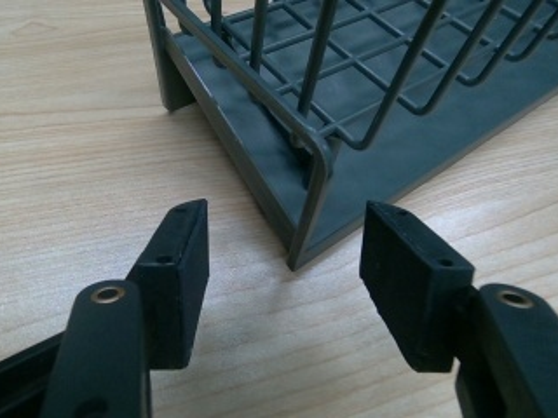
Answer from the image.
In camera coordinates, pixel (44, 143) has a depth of 14.8 centimetres.
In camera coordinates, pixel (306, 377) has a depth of 11.9 centimetres.
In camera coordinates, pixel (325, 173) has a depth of 8.3 centimetres.
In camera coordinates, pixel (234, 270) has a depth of 13.4 centimetres.
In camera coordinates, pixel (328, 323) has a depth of 12.9 centimetres.
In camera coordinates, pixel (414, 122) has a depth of 16.1 centimetres.
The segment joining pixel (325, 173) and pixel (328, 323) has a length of 6.6 centimetres.
